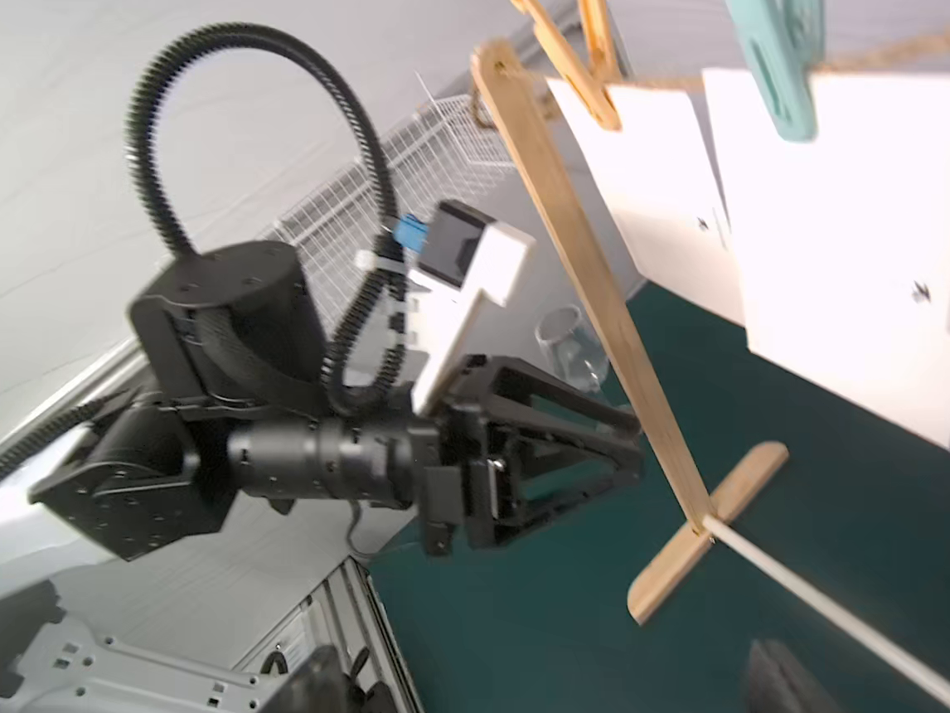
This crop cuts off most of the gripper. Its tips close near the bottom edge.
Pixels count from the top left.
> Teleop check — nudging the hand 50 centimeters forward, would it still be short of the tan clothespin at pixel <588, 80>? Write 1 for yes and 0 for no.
0
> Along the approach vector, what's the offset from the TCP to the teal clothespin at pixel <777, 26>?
12.5 centimeters ahead.
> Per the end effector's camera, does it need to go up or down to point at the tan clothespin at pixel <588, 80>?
That's a move up.
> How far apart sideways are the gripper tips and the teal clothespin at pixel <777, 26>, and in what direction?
I'd say 6.8 centimeters right.
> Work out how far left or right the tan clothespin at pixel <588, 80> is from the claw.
2.1 centimeters right, roughly.
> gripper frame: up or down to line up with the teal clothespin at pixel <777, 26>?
You'd move up.
